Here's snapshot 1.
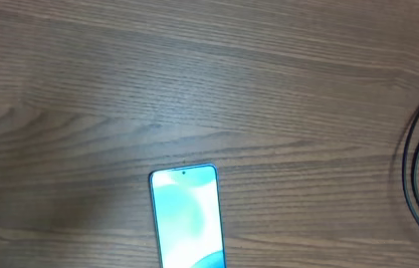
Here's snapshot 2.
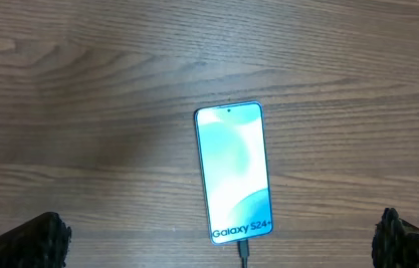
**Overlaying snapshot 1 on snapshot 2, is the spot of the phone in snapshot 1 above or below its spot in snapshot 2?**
below

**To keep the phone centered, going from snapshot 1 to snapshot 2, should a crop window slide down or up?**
up

